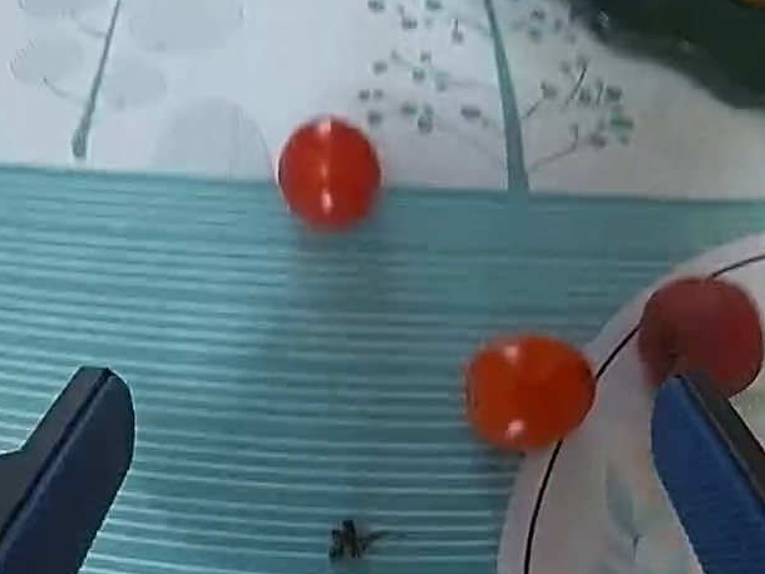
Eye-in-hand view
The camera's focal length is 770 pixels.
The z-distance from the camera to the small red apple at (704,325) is 0.171 m.
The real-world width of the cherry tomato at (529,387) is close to 0.030 m.
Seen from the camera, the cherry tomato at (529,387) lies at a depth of 0.166 m.
